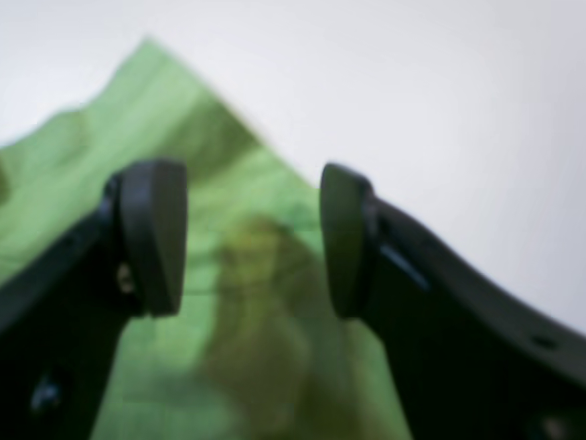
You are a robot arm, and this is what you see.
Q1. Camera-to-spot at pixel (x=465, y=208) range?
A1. It's 0.151m away.

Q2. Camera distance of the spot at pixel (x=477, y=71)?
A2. Depth: 0.161m.

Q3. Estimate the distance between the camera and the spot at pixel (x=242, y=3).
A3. Depth: 0.163m.

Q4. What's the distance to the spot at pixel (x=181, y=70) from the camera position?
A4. About 0.157m from the camera.

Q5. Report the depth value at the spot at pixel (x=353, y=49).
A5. Depth: 0.161m.

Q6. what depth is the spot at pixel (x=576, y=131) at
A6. Looks like 0.157m.

